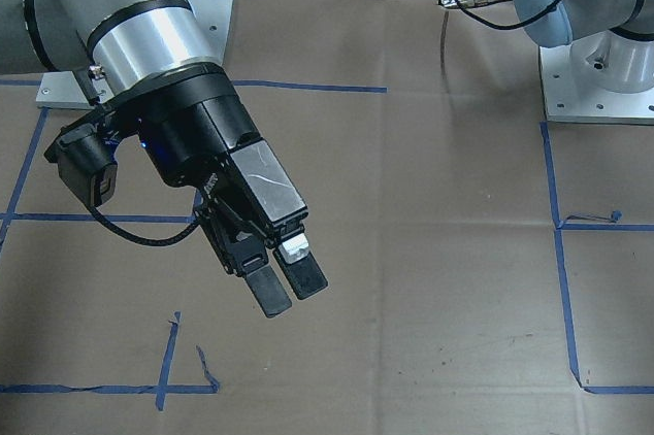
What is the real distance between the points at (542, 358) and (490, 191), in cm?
25.9
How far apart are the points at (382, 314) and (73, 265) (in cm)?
39.8
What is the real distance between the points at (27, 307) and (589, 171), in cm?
76.5
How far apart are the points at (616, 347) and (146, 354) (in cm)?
57.4
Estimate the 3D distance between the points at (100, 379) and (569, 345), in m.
0.563
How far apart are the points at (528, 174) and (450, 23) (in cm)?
30.3
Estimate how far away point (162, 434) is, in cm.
81.4
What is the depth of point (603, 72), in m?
1.089
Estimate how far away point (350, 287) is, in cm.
92.2
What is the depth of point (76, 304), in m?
0.894
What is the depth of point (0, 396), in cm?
82.8
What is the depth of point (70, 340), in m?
0.866
